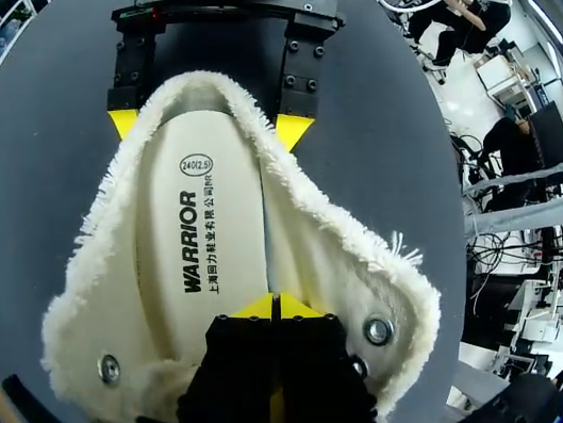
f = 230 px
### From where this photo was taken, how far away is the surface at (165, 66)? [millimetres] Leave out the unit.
132

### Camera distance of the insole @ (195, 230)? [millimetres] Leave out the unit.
99

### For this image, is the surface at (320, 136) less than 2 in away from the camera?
no

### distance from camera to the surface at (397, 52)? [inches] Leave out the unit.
8.0

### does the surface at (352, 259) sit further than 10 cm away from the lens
no

